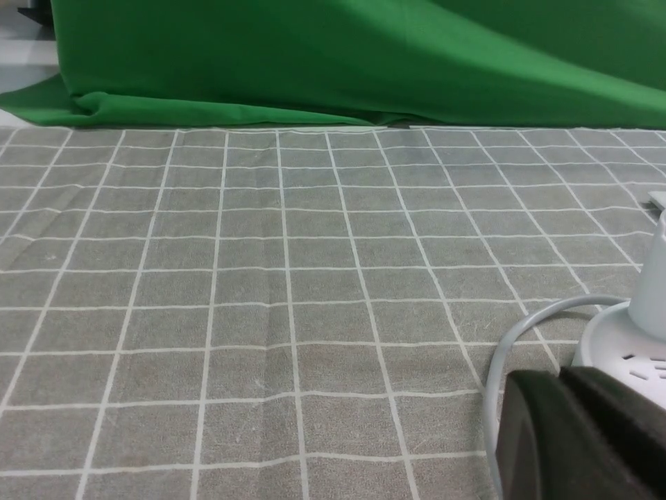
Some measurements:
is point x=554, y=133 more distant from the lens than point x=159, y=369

Yes

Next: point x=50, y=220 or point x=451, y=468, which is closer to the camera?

point x=451, y=468

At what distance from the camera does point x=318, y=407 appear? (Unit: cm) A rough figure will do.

32

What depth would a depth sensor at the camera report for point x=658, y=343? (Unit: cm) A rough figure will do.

32

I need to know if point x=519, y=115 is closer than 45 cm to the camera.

No

